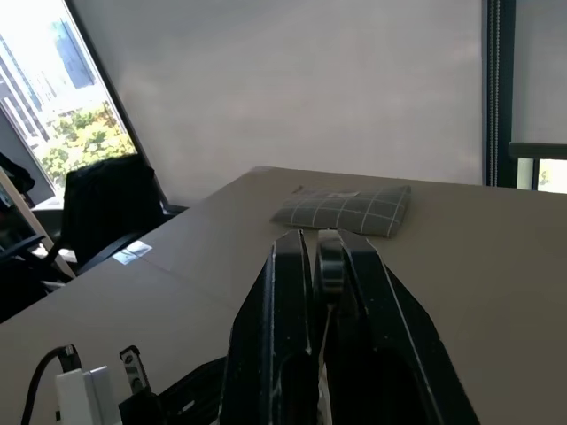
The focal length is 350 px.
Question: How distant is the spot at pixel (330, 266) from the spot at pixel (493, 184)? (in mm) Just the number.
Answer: 760

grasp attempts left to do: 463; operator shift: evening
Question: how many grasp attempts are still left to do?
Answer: there are 463 grasp attempts left to do.

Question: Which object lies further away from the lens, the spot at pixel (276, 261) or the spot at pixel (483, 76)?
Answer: spot at pixel (483, 76)

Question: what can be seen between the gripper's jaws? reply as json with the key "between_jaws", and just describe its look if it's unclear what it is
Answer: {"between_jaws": "a narrow greyish piece with a rounded top"}

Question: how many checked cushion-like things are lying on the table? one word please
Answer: one

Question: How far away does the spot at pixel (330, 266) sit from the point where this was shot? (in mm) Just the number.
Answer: 72

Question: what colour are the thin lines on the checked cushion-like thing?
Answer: white or pale grey

